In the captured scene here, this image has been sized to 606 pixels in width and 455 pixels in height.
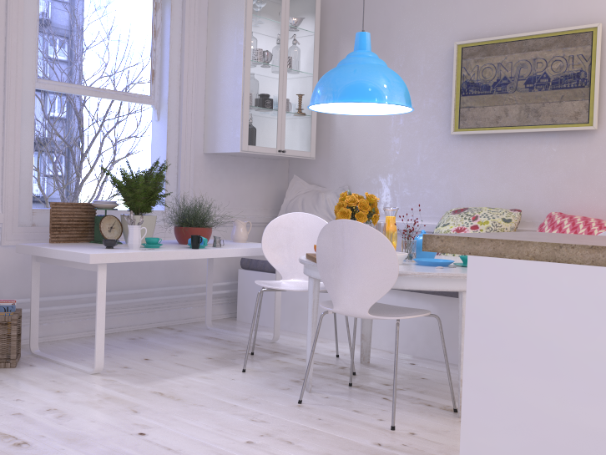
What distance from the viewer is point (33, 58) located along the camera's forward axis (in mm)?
4416

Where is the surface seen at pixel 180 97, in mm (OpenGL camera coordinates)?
(-878, 935, -5276)

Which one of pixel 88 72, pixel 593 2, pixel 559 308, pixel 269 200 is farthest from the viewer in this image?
pixel 269 200

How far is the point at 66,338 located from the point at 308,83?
260 cm

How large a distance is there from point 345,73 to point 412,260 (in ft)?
3.29

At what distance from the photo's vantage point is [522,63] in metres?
4.75

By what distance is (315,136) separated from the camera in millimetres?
5772

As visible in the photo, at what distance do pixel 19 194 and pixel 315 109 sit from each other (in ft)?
6.09

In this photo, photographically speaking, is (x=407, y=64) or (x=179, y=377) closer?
(x=179, y=377)

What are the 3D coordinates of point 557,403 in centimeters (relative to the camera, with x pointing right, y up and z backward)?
(58, -40, -171)

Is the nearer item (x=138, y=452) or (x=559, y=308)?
(x=559, y=308)

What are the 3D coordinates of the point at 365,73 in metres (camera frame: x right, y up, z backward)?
(0.31, 0.78, -3.73)

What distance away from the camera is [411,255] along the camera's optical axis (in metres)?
3.69

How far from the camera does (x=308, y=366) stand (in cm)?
335

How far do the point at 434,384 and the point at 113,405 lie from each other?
5.30ft

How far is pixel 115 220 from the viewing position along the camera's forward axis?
4356 mm

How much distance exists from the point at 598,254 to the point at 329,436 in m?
1.57

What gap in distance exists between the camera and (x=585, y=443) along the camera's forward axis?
5.49 ft

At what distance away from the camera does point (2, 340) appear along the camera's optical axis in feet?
12.4

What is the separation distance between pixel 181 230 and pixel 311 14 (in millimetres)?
2193

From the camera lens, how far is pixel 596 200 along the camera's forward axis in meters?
4.52

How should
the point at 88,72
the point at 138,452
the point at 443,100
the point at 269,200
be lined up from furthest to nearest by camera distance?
the point at 269,200 > the point at 443,100 > the point at 88,72 > the point at 138,452

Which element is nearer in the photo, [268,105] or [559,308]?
[559,308]
